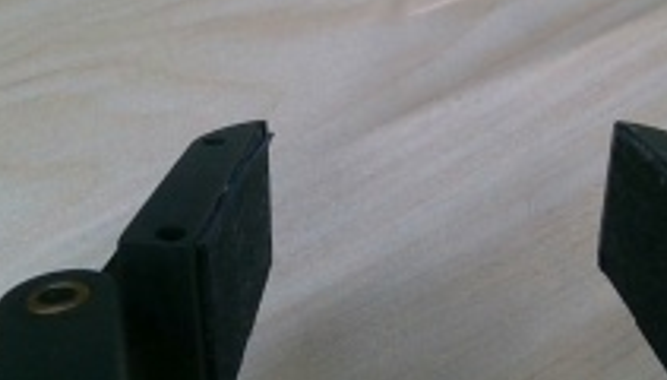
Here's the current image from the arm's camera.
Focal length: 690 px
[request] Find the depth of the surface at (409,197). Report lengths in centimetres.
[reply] I'd estimate 14 centimetres.
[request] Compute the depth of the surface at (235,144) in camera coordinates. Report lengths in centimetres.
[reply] 9 centimetres, roughly.
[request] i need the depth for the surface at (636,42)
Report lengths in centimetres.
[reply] Around 15 centimetres.
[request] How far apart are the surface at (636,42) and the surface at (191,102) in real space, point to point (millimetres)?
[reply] I'd say 102 millimetres.
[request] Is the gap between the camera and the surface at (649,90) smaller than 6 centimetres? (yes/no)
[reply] no
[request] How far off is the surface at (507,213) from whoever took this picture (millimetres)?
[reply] Looks like 135 millimetres.
